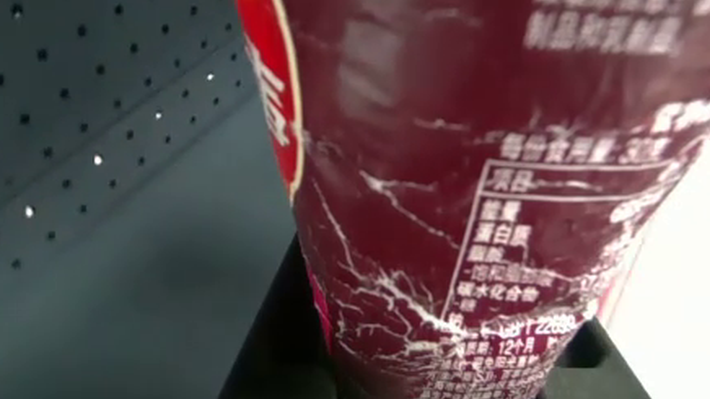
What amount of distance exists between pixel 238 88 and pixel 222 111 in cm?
2.2

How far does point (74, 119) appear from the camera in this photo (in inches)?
12.09

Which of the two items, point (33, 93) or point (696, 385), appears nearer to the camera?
point (33, 93)

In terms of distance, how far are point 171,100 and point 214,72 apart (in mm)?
41

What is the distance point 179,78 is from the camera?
14.32 inches

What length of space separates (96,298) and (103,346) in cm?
3.2

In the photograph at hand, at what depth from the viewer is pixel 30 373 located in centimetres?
28.5

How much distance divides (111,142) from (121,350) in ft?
0.421

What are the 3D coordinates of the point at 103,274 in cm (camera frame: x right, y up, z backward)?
(-15.4, -4.6, -32.6)

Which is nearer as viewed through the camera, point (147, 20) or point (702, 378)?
point (147, 20)

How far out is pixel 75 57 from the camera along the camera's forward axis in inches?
11.53

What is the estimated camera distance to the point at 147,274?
32.7 cm

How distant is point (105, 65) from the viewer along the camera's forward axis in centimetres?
30.9

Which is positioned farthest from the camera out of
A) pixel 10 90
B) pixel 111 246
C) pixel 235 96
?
pixel 235 96

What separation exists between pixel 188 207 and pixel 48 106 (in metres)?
0.104

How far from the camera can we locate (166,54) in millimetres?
346

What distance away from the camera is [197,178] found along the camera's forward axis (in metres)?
0.379

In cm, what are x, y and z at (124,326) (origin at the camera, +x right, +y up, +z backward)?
(-13.3, -7.3, -30.5)

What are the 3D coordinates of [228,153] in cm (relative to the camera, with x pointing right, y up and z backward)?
(-9.2, 3.3, -39.6)

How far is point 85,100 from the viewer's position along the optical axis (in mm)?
308

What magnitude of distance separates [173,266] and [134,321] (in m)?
0.041

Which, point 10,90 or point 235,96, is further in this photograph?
point 235,96

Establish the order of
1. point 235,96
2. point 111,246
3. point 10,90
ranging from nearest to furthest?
point 10,90
point 111,246
point 235,96
